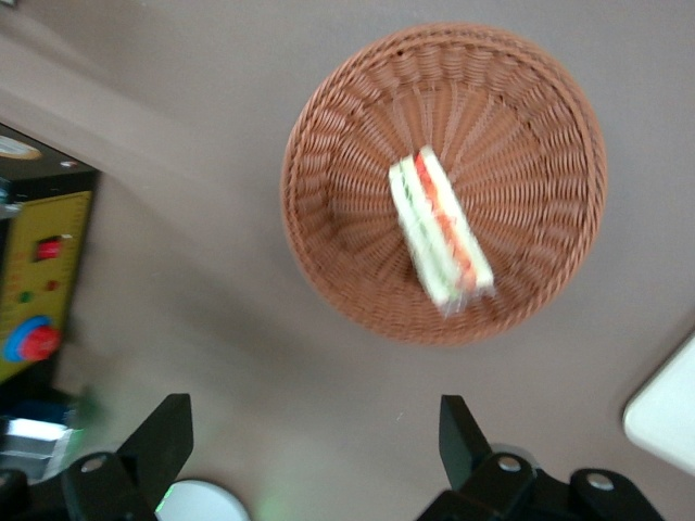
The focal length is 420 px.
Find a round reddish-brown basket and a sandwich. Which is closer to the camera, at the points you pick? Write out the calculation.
Round reddish-brown basket: pixel (327, 142), depth ≈ 41.6 cm
Sandwich: pixel (440, 244), depth ≈ 35.3 cm
Depths: 35.3 < 41.6
Closer to the camera: sandwich
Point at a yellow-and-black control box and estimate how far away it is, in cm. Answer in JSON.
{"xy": [38, 272], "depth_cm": 44.8}
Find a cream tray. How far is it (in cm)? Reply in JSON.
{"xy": [668, 417], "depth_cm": 47.0}
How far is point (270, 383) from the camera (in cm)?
53.6
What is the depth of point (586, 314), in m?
0.453
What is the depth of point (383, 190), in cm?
43.0
